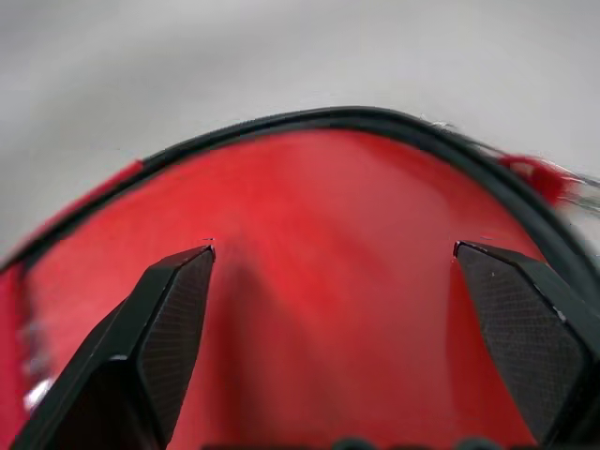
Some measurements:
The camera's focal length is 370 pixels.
Does the point at (101, 228) appear closer to the camera than the point at (157, 376) in this picture?
A. Yes
B. No
Answer:
B
Of the two, the point at (481, 326) and the point at (556, 174), which is closest to the camera?
A. the point at (556, 174)
B. the point at (481, 326)
Answer:
B
depth of the point at (526, 217)
A. 0.11 m
B. 0.06 m
C. 0.02 m
D. 0.03 m
Answer:
A
Please tell me the depth of the point at (207, 287) as seen from the camera.
A. 0.05 m
B. 0.09 m
Answer:
B
distance from camera to the point at (369, 344)?
A. 0.09 m
B. 0.03 m
C. 0.06 m
D. 0.02 m
Answer:
A
